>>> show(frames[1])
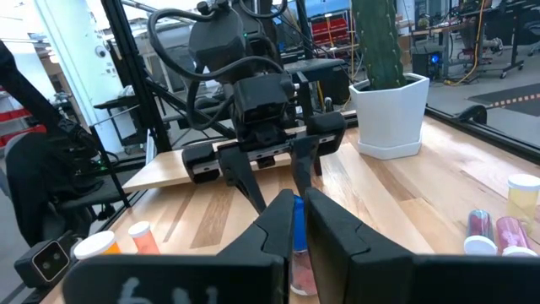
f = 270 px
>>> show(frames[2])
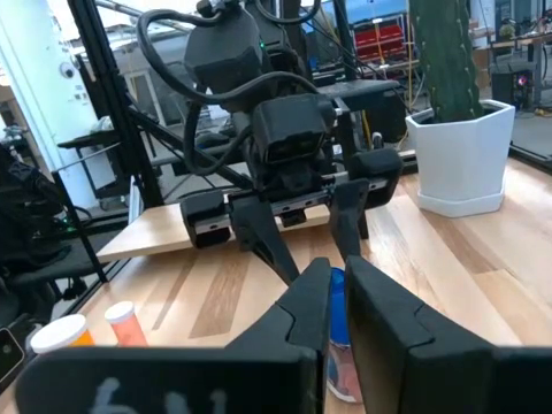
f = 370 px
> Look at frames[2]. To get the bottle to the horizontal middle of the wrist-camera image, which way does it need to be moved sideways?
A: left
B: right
B
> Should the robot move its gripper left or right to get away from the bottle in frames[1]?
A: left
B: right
B
